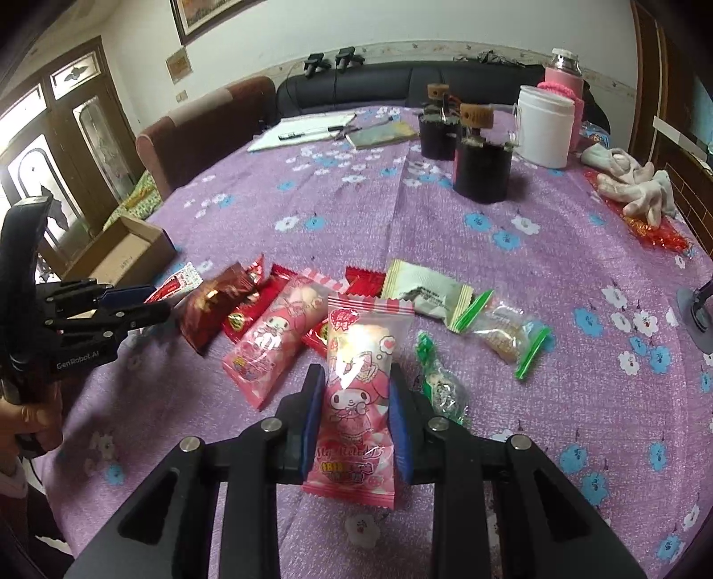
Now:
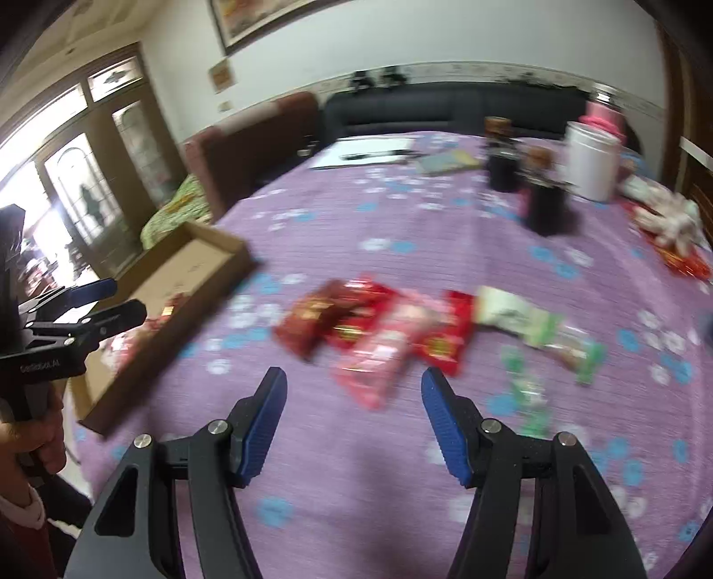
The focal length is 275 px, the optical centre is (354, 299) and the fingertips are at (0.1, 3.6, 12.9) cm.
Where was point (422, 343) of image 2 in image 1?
[312, 330]
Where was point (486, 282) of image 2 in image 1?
[401, 255]
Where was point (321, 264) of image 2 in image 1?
[232, 248]
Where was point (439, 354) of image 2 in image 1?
[327, 343]
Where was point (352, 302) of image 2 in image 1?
[245, 287]
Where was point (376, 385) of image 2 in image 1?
[259, 380]
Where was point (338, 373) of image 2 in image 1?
[228, 366]
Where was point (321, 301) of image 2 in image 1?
[213, 289]
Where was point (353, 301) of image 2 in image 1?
[246, 286]
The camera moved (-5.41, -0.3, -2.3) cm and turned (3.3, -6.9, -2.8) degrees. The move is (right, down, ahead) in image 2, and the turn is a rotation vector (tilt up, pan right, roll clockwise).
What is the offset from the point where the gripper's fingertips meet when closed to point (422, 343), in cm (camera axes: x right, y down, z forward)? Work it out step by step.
Same point in image 1: (312, 330)
Lens distortion: small
Without the rotation = (312, 330) rotated by (-3.3, 6.9, 2.8) degrees = (343, 344)
Shift in x = 343 - 422 = -79 px
Pixels from centre = 343 - 354 = -11 px
Depth = (focal length * move right - pixels from centre * move ahead) / shift = (275 * (-5.41) - (-11) * (-2.3)) / (-79) = (-1487.75 - 25.3) / (-79) = -1513.05 / (-79) = 19.2 cm
Right of the camera: about 4.9 cm
Down from the camera: about 3.1 cm
Offset = (right, down, depth) - fingertips = (4.9, 3.1, 19.2) - (0.1, 3.6, 12.9) = (4.8, -0.5, 6.3) cm
Would closing now pinch that exact spot? no
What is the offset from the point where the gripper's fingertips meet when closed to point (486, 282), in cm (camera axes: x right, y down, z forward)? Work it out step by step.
Same point in image 1: (401, 255)
Lens distortion: too large to triangulate
Depth: about 22.3 cm
Right of the camera: about 11.7 cm
Down from the camera: about -1.6 cm
Offset = (right, down, depth) - fingertips = (11.7, -1.6, 22.3) - (0.1, 3.6, 12.9) = (11.6, -5.2, 9.4) cm
Would closing now pinch that exact spot? no
